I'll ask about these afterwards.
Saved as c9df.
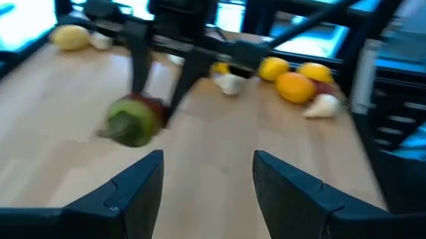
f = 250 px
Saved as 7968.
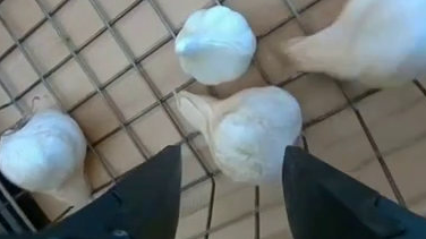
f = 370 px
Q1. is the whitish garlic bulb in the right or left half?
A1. left

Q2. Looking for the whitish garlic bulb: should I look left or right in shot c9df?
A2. left

